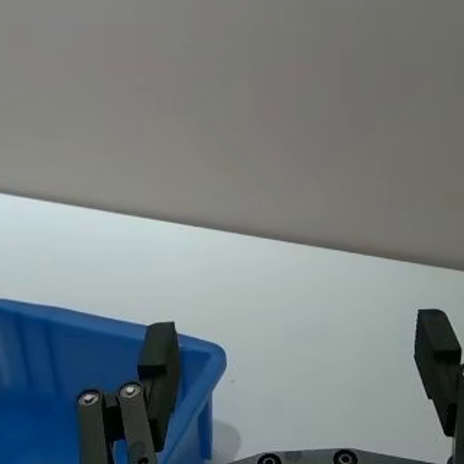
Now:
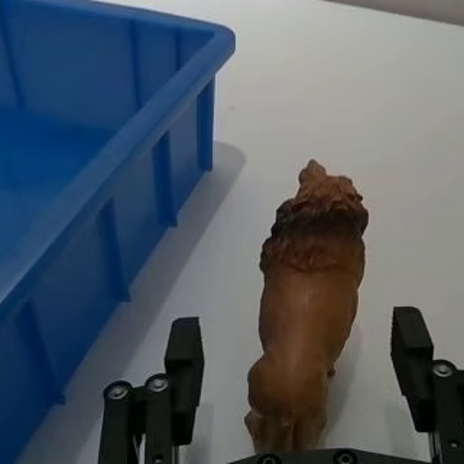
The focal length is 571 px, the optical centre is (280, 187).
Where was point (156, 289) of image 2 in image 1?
out of view
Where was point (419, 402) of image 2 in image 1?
on the gripper
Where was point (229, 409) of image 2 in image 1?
out of view
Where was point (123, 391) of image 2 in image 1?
on the gripper
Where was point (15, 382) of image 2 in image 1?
out of view
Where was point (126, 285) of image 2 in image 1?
out of view
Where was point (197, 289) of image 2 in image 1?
out of view
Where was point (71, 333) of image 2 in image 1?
out of view
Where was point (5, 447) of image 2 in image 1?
out of view
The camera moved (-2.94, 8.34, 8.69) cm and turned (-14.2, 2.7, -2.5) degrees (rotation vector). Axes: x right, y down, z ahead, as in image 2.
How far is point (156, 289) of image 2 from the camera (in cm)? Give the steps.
Match in image 1: out of view, so can't triangulate
Depth by eye ≈ 23.3 cm
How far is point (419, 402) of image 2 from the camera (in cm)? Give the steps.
Match in image 1: it moves with the camera, so can't triangulate
Depth by eye ≈ 14.5 cm
